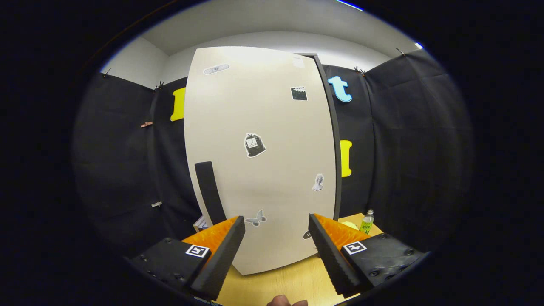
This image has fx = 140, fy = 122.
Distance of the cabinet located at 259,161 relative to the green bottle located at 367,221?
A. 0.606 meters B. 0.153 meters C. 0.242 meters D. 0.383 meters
A
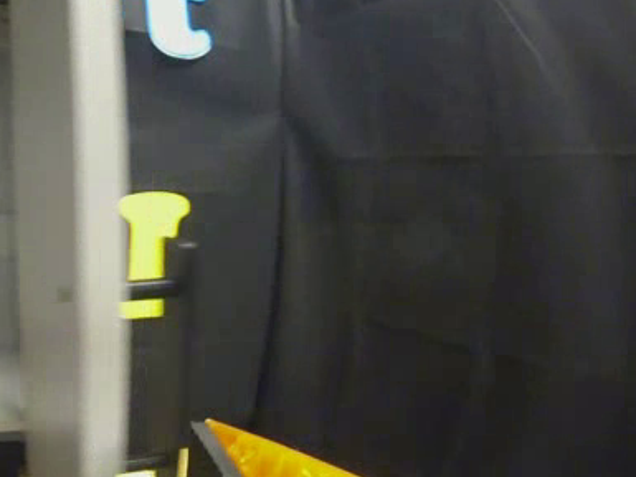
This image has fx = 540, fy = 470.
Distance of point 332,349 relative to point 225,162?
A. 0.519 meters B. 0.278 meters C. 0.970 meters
A
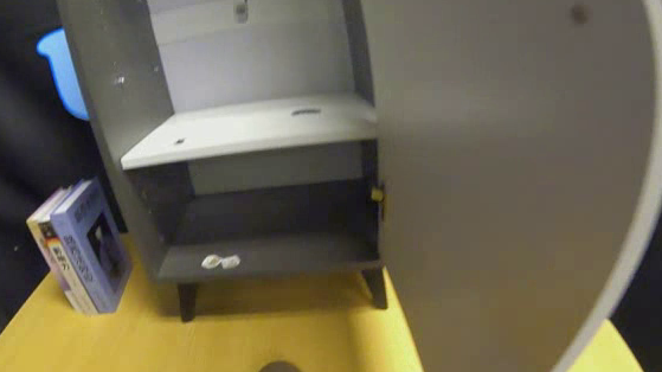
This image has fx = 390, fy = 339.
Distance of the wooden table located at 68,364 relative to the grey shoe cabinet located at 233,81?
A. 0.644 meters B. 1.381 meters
A
